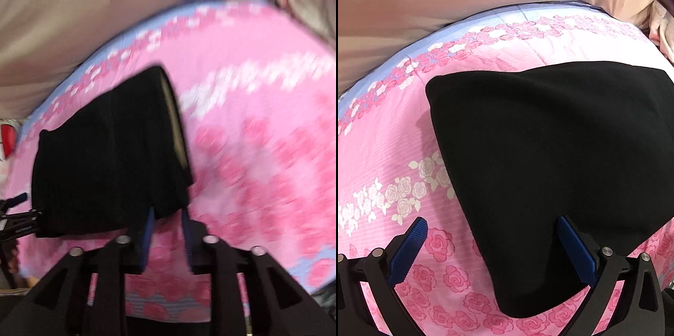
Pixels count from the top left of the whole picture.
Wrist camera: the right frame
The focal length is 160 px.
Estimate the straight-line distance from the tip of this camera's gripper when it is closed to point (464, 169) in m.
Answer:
0.045

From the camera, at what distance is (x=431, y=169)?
0.558ft

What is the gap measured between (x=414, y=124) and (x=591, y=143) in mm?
217

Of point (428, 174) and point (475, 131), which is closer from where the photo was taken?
point (475, 131)

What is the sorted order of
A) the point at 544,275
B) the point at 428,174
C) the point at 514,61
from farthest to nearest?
1. the point at 514,61
2. the point at 428,174
3. the point at 544,275

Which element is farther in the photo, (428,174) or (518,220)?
(428,174)

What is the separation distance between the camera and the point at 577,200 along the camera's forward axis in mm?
118

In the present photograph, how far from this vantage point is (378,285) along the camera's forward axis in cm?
3.4

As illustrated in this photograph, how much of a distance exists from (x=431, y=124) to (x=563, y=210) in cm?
18.2

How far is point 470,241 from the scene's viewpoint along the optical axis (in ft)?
0.469

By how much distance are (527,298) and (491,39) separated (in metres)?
0.384

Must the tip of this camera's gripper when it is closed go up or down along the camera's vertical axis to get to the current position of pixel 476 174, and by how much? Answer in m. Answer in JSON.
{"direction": "up", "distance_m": 0.034}

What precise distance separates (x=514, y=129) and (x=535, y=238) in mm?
92

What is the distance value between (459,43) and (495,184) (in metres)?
0.305

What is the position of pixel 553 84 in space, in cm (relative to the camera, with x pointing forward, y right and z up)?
(15.2, 5.3, 9.1)

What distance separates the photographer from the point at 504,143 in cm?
13.6

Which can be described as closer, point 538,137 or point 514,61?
point 538,137

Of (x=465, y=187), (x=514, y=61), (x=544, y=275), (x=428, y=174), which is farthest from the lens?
(x=514, y=61)

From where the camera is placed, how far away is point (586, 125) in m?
0.135

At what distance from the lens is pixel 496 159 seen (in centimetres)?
13.2

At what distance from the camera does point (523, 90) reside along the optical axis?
5.57 inches

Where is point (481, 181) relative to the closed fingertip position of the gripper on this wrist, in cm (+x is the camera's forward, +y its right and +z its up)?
(0.1, -0.8, 2.9)

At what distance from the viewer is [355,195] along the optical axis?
177mm

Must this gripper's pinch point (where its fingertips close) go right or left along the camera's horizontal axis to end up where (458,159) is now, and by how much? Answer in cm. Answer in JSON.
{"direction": "left", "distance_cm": 2.9}

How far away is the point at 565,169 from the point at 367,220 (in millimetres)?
264

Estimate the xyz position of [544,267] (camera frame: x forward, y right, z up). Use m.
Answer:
(0.105, 0.031, -0.076)

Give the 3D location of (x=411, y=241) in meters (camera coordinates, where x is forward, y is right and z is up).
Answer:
(0.083, -0.061, -0.048)
